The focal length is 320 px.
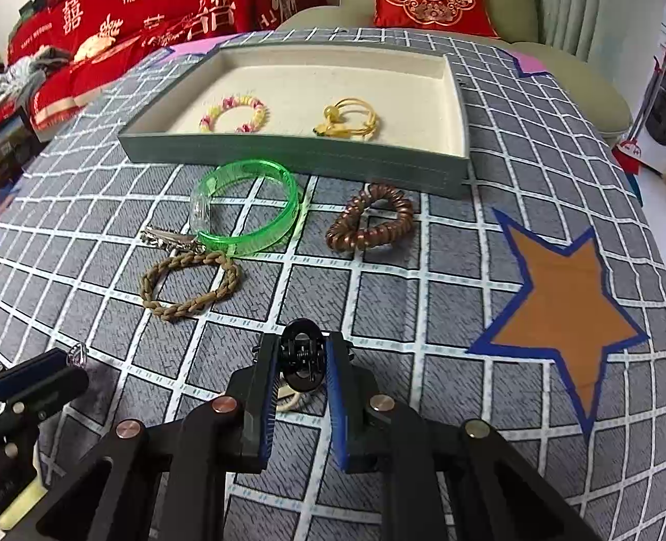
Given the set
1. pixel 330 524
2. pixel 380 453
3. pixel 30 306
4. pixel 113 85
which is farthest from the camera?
pixel 113 85

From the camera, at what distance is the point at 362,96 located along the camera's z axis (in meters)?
0.278

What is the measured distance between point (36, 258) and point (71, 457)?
188 mm

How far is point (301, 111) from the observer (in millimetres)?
264

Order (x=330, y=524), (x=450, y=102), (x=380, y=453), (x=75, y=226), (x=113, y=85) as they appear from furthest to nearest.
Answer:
(x=113, y=85) → (x=450, y=102) → (x=75, y=226) → (x=330, y=524) → (x=380, y=453)

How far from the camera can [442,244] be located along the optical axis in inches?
7.29

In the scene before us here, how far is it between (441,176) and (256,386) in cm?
17.0

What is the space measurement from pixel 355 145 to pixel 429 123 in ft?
0.366

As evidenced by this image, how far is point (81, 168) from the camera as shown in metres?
0.255

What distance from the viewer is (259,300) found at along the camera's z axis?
0.557ft

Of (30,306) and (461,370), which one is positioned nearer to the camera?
(461,370)

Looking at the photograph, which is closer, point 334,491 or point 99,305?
point 334,491

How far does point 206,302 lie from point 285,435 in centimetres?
8.4

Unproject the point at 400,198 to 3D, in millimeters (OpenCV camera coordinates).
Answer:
(43, -44, 192)

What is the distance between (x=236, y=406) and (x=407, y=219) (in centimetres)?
14.8

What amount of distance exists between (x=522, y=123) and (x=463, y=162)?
0.174 m

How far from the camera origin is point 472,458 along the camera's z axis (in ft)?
0.182

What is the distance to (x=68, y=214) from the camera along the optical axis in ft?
0.715

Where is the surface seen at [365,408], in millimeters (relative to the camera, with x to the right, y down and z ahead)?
(9, 35, 76)

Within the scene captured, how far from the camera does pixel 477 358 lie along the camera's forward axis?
0.148m

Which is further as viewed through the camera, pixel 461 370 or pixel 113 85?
pixel 113 85

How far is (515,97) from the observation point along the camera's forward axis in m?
0.300

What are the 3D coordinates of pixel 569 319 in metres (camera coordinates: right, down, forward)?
(0.149, 0.030, 0.156)
